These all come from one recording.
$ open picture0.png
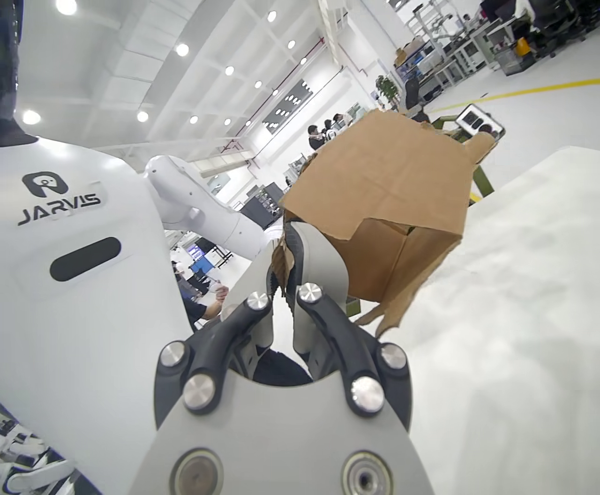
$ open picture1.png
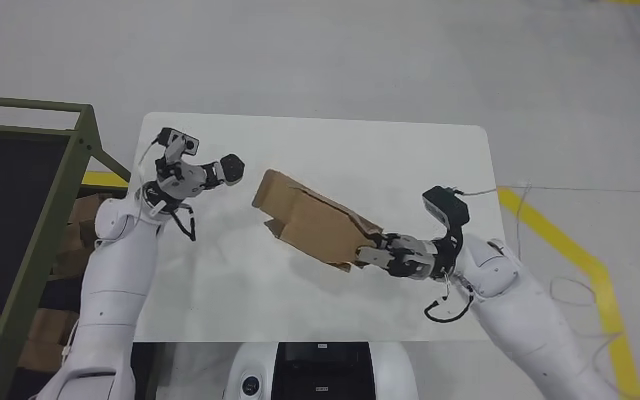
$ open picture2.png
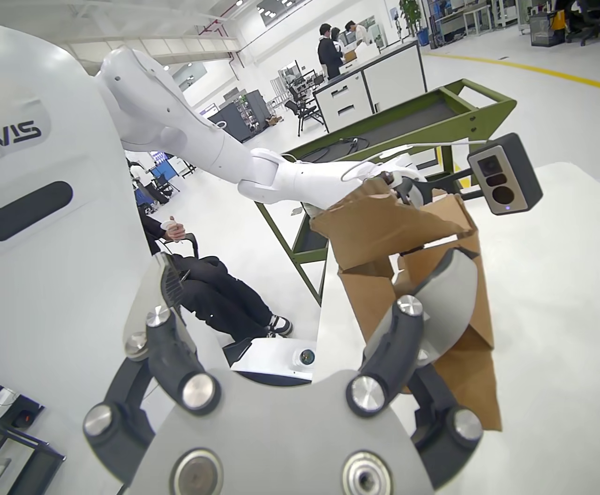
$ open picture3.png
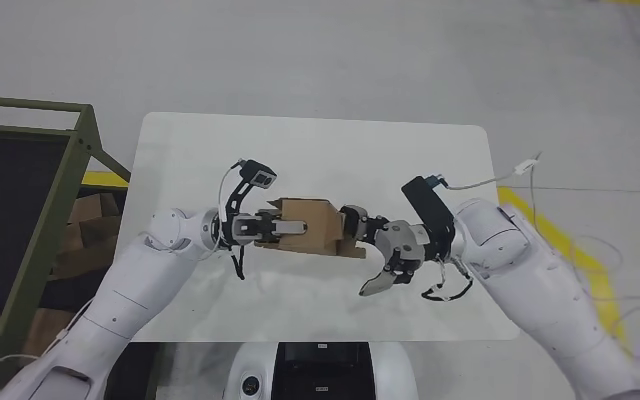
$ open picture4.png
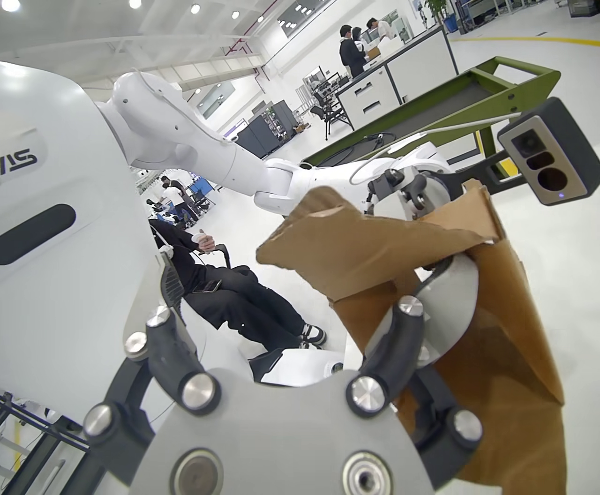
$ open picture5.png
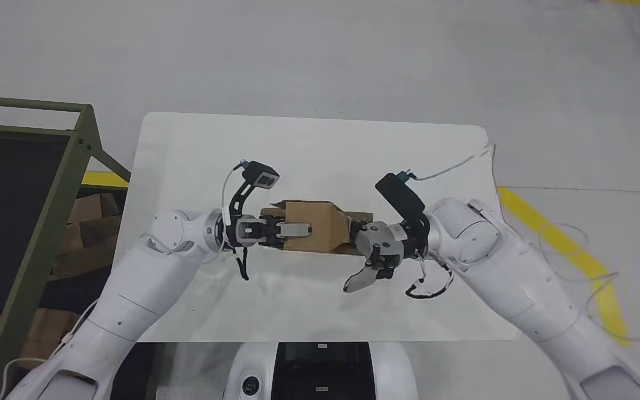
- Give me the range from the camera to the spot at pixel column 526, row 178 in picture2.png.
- Around 0.6 ft.
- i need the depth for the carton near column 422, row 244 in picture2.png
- Around 0.4 ft.
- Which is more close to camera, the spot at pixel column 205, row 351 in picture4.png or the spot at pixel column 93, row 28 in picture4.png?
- The spot at pixel column 205, row 351 in picture4.png.
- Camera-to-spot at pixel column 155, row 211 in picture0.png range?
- Around 1.0 ft.
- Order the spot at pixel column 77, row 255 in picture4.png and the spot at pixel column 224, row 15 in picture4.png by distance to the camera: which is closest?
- The spot at pixel column 77, row 255 in picture4.png.
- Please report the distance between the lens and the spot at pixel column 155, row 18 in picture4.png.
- Around 12.2 ft.
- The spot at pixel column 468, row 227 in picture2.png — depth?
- Around 0.4 ft.
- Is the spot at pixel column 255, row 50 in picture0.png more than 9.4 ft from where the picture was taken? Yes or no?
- Yes.
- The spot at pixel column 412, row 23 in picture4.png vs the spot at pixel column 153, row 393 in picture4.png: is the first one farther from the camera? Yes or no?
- Yes.
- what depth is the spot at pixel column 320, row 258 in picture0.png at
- Around 0.3 ft.
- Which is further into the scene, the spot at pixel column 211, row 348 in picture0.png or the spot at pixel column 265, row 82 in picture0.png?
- The spot at pixel column 265, row 82 in picture0.png.
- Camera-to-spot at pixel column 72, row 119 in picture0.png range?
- Around 10.8 ft.
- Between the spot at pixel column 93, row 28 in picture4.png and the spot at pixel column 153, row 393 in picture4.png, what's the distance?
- Around 17.6 ft.
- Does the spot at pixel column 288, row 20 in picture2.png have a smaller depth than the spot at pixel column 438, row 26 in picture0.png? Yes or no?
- No.
